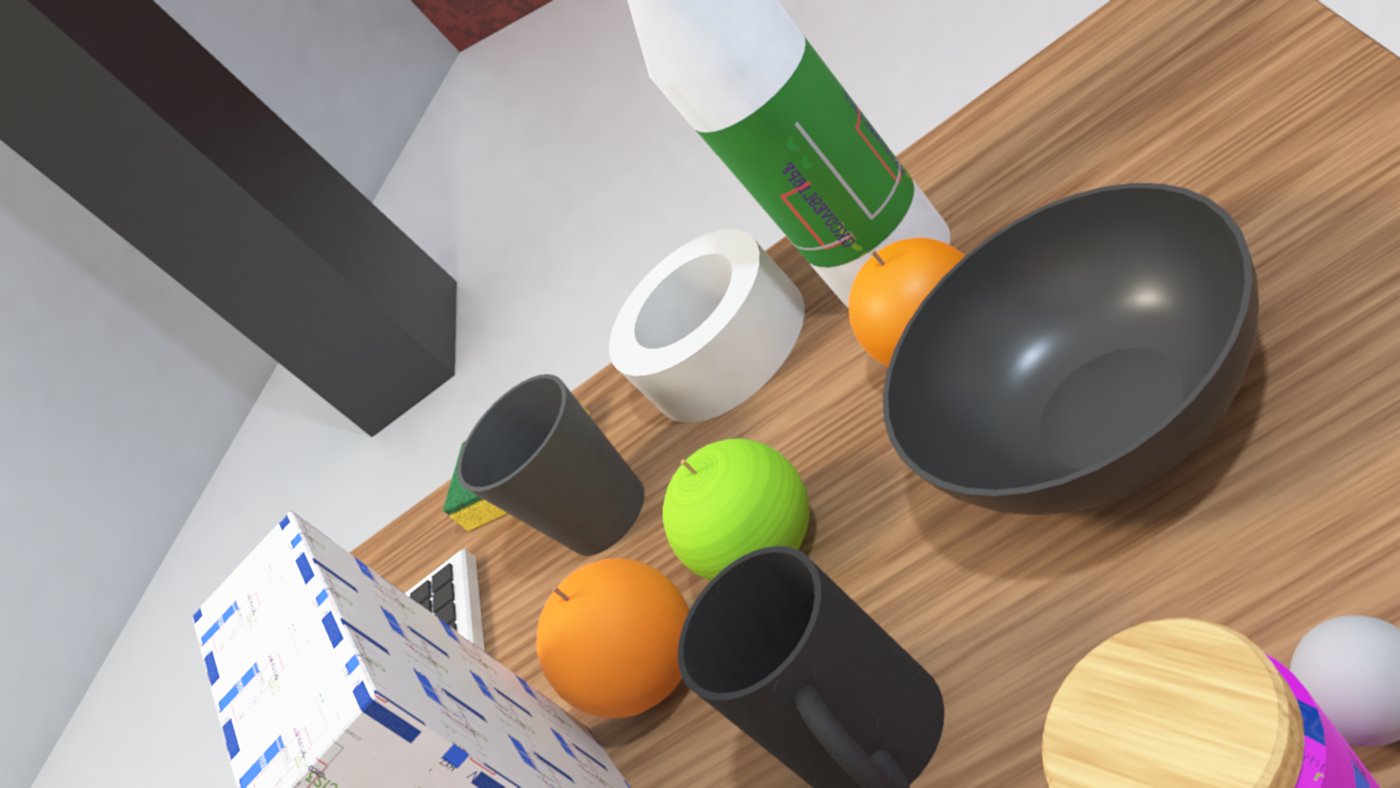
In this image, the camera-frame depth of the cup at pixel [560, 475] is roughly 76.5 centimetres.
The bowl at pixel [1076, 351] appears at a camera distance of 65.8 centimetres.
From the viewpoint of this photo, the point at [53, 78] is 229.8 centimetres away.
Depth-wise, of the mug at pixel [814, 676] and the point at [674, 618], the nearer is the mug at pixel [814, 676].
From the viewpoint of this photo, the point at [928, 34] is 241.5 centimetres away.
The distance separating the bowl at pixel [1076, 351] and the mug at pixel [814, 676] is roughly 23.1 centimetres.
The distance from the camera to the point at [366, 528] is 257.9 centimetres.
